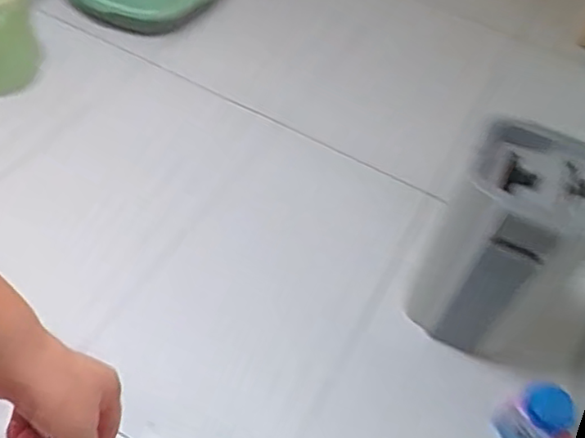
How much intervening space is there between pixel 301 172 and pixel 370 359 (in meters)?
0.48

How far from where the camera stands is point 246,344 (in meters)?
1.24

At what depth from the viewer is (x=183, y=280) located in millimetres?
1318

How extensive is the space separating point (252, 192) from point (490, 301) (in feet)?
2.12

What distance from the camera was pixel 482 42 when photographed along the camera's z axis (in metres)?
1.62

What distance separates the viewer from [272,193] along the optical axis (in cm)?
140.7

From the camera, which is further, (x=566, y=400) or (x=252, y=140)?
(x=252, y=140)

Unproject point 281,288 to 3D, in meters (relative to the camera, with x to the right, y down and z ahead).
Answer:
(-0.025, 0.150, 1.297)

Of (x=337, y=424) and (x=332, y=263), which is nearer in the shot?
(x=337, y=424)

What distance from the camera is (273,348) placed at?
48.28 inches

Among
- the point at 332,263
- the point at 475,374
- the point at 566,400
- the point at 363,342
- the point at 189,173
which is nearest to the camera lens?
the point at 566,400

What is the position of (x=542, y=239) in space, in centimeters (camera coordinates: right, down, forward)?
(34.3, 2.9, 83.2)

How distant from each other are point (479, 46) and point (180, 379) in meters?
1.15

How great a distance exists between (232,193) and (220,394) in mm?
466

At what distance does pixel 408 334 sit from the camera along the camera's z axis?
1.12m

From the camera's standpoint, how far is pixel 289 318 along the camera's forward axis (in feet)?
4.12

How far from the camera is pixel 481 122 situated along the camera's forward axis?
1659 mm

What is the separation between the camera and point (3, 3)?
1.23 metres

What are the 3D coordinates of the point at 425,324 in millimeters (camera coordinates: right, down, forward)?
(242, 194, 1109)

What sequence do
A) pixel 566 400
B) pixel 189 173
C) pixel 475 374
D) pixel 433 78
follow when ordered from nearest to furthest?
pixel 566 400
pixel 475 374
pixel 189 173
pixel 433 78

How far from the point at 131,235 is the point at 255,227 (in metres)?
0.28

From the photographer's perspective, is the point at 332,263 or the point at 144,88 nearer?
the point at 332,263

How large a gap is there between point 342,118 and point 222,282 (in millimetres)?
888
